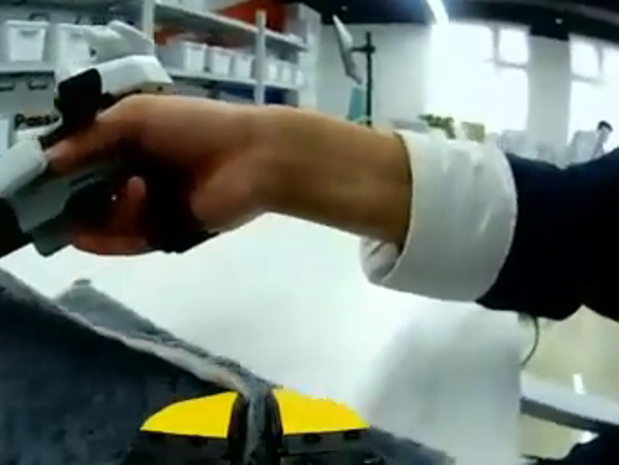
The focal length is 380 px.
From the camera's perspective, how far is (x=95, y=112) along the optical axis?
16.7 centimetres

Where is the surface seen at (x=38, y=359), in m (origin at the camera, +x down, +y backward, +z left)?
(0.068, -0.151, 0.136)

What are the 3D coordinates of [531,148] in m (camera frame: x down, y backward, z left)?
(-1.158, -4.714, -3.247)

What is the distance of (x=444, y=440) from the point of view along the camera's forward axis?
203 mm

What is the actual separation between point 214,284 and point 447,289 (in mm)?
247

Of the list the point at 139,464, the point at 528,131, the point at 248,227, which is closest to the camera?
the point at 139,464

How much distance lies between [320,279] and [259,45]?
3571 mm

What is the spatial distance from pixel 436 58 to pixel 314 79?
1.951 m

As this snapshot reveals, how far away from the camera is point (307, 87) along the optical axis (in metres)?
4.820

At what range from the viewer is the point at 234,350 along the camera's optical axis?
282 millimetres

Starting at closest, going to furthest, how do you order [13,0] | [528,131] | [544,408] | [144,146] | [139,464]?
[139,464] → [144,146] → [544,408] → [13,0] → [528,131]

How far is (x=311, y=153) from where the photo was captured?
0.645 ft

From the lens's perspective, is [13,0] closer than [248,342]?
No

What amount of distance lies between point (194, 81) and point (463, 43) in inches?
158.42

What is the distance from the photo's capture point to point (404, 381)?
26.0cm

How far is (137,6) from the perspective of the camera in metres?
2.307

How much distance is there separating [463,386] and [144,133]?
27.3 centimetres

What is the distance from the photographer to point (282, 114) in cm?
19.9

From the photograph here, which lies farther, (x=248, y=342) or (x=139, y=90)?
(x=248, y=342)

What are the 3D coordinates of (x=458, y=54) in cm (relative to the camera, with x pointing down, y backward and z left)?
(-259.8, -497.6, -232.9)

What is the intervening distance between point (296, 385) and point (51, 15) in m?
3.053

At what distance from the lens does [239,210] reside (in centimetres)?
20.1

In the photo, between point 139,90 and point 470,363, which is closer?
point 139,90
